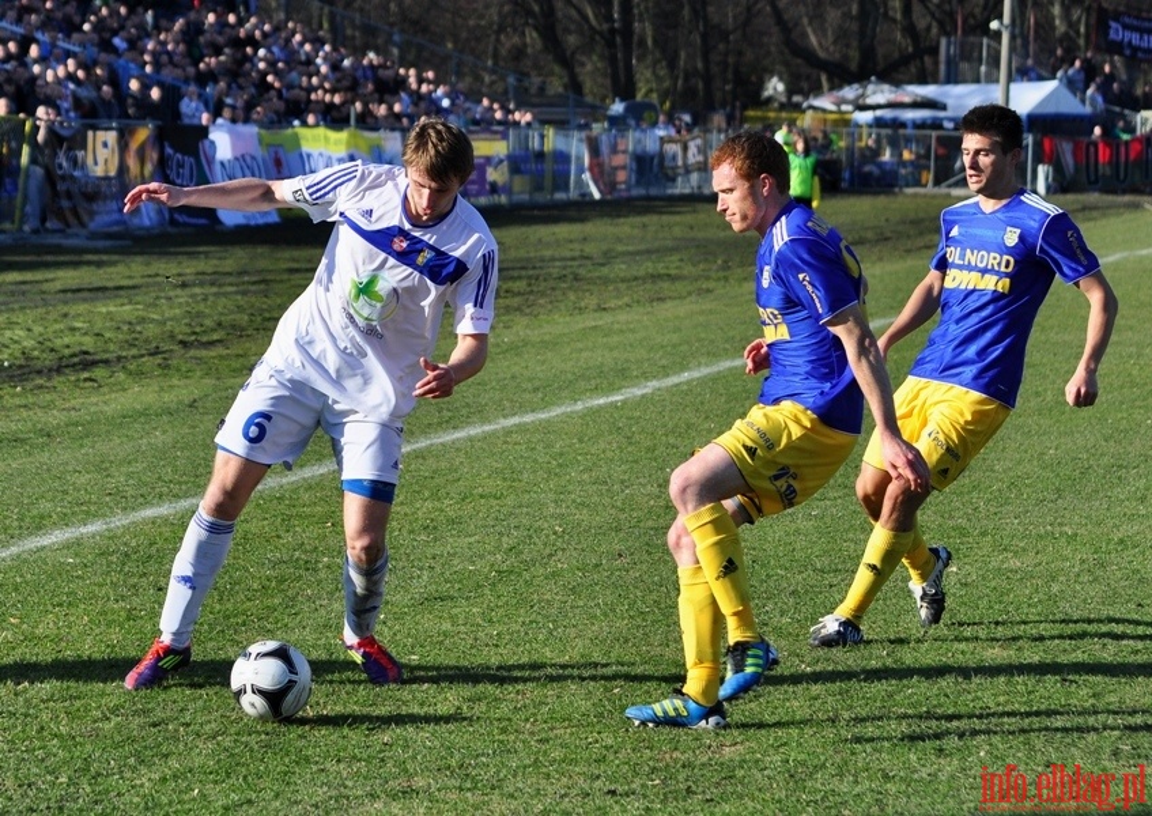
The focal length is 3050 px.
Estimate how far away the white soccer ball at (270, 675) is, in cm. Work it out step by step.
Opposite edges: (229, 680), (312, 680)
True size ≈ 26.0 cm
Size in pixels = 312 − 229 = 83 px
Depth = focal length × true size ÷ size in pixels = 3050 × 26.0 ÷ 83 = 955.4 cm
